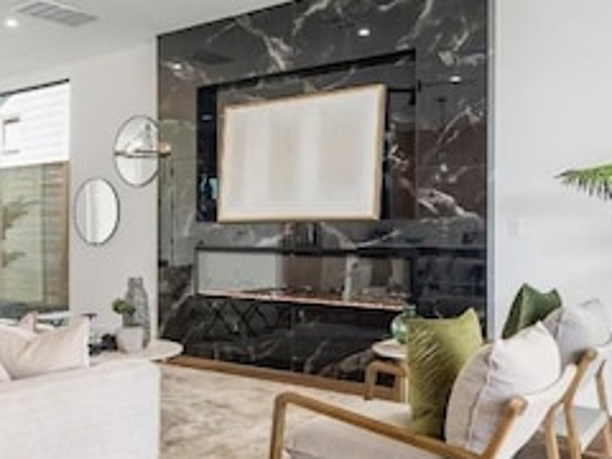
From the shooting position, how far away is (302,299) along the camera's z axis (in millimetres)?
5670

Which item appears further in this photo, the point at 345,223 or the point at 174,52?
the point at 174,52

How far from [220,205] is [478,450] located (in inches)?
166

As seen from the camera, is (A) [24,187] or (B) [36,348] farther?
(A) [24,187]

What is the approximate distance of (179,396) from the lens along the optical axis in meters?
4.81

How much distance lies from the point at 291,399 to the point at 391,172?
3.02 m

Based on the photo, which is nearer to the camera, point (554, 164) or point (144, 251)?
point (554, 164)

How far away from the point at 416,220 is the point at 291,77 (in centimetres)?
163

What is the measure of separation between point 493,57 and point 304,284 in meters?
2.22

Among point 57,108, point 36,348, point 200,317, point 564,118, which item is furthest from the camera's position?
point 57,108

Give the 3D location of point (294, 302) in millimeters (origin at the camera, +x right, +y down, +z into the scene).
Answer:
(-120, 590, 5695)

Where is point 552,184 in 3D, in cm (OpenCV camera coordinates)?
(157, -29, 477)

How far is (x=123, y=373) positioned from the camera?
8.74 feet

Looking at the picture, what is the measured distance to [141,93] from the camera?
22.7 ft

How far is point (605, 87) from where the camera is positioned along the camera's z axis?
4625 millimetres

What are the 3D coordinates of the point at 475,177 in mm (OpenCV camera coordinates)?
(1115, -353, 4880)

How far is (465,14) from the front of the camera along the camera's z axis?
4.93 meters

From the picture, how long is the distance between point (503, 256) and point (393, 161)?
1032mm

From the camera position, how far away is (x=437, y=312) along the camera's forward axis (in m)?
5.01

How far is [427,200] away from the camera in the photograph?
200 inches

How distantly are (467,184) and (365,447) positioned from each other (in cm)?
282

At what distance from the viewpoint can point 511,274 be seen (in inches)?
193

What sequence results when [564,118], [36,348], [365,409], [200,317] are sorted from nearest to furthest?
[36,348]
[365,409]
[564,118]
[200,317]
